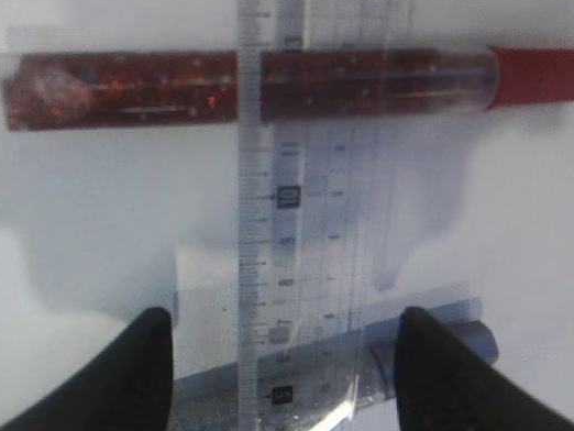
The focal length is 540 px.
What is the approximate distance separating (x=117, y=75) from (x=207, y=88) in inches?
0.65

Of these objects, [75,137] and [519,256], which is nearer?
[75,137]

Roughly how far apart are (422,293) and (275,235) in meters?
0.05

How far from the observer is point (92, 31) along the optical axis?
10.2cm

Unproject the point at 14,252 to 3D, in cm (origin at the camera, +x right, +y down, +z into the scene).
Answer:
(-5.8, 0.8, 11.4)

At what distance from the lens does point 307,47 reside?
0.11 meters

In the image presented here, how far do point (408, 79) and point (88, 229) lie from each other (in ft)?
0.25

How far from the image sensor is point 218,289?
5.14 inches

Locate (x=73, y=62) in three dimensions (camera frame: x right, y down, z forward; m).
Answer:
(-0.039, -0.028, 0.097)

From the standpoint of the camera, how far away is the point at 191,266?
12.6cm

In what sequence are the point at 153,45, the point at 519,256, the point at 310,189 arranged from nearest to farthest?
the point at 153,45, the point at 310,189, the point at 519,256

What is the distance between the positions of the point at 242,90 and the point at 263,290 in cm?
5.1

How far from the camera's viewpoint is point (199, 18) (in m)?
0.11

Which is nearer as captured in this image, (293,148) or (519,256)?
(293,148)

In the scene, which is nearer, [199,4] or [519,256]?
[199,4]

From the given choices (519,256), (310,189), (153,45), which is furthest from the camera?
(519,256)

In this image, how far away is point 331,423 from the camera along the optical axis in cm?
15.0

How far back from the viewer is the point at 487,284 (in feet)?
0.50

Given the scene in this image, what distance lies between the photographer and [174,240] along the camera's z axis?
0.12 metres

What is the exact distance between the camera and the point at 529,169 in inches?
5.57

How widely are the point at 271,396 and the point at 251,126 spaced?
68 mm

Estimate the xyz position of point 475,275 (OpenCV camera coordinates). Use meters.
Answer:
(0.051, 0.016, 0.150)

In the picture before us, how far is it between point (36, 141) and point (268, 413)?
84 millimetres
